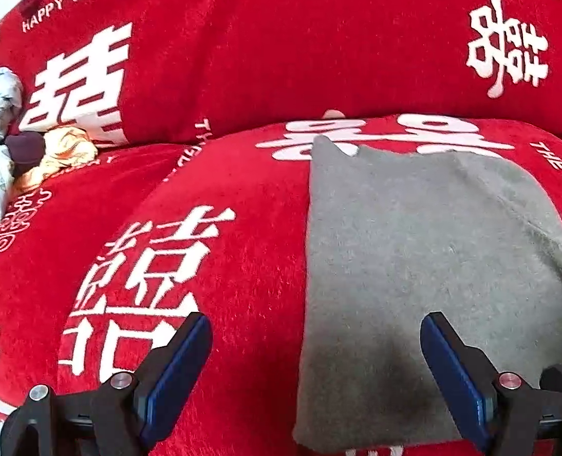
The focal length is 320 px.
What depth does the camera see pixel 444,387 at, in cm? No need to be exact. Roughly 8 cm.
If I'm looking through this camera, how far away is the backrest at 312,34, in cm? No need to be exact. The camera is 46 cm from the backrest at 312,34.
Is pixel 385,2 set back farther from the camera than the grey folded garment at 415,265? yes
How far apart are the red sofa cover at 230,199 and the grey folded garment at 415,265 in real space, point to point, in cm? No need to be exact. Straight line: 23 cm.
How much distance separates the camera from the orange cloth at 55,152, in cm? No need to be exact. The depth is 59 cm.
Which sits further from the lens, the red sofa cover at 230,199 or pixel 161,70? That's pixel 161,70.
